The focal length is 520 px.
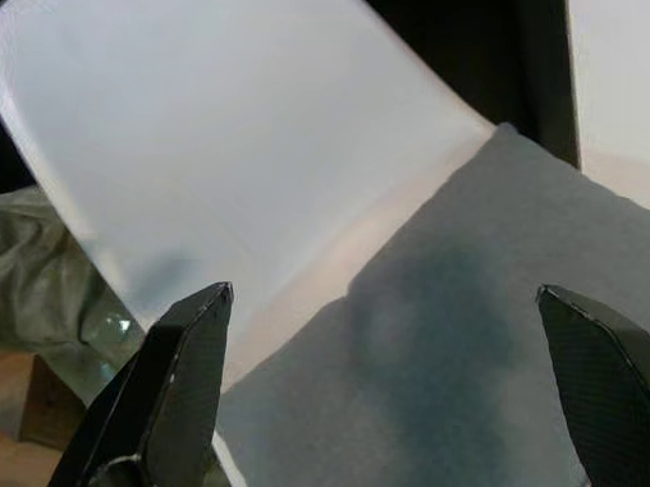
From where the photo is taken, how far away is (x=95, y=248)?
473 millimetres

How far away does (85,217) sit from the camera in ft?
1.53

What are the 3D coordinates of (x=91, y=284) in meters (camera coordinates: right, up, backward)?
(-0.272, -0.047, -0.618)

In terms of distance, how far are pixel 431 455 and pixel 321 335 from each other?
0.14 metres

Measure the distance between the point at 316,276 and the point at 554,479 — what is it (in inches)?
13.01

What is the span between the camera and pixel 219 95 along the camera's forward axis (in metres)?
0.50

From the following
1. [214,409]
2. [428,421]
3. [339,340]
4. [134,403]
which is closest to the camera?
[134,403]

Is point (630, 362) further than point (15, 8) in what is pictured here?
No

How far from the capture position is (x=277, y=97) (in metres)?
0.51

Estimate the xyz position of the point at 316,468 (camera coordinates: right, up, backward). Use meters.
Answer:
(-0.006, -0.158, -0.370)

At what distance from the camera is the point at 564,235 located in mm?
378

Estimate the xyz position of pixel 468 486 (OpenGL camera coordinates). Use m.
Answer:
(0.087, -0.147, -0.314)

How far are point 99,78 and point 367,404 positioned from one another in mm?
358

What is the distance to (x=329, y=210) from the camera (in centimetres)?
57.6

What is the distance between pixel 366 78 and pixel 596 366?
47.6 centimetres

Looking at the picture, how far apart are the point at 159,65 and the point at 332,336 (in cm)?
28.8

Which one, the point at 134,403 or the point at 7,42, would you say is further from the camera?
the point at 7,42

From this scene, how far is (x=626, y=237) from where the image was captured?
362 mm

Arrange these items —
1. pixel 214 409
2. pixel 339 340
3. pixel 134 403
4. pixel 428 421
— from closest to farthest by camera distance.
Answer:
pixel 134 403, pixel 214 409, pixel 428 421, pixel 339 340

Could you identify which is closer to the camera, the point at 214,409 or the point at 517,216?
the point at 214,409

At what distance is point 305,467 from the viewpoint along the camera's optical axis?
0.38 m

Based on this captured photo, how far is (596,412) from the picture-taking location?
0.09m

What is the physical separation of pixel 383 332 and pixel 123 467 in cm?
33.9
